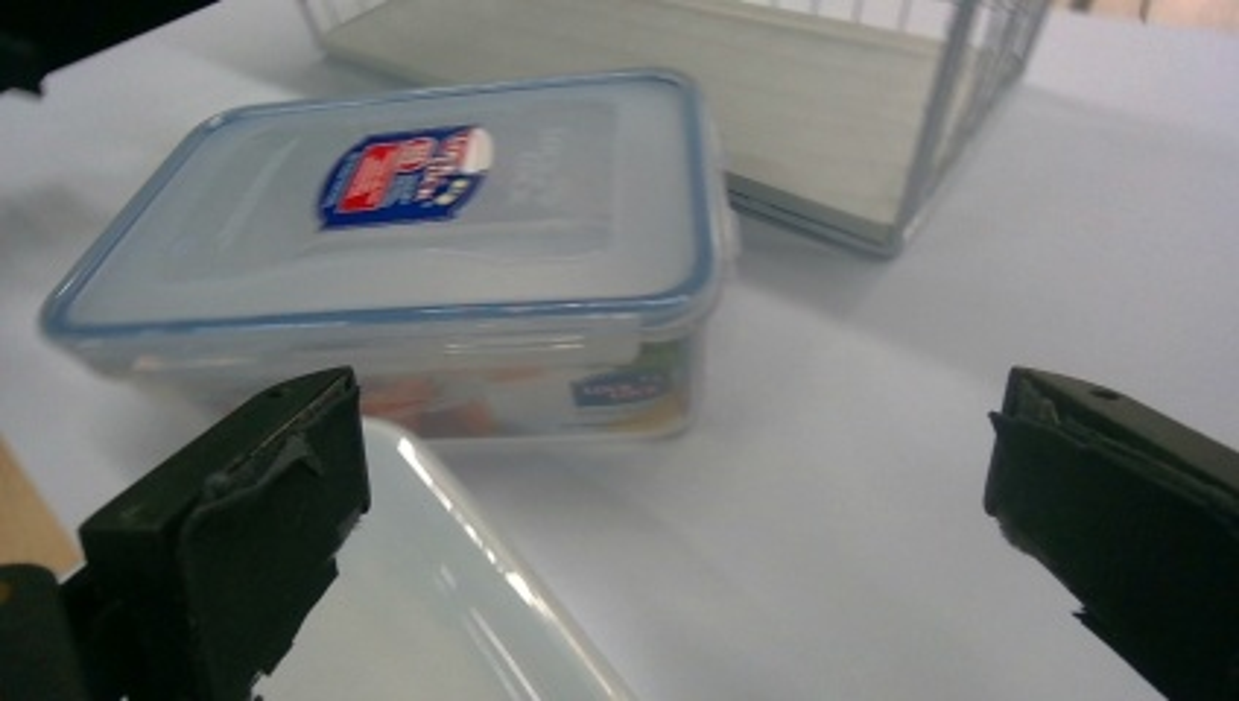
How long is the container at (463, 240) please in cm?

19.6cm

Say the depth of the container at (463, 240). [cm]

18.1cm

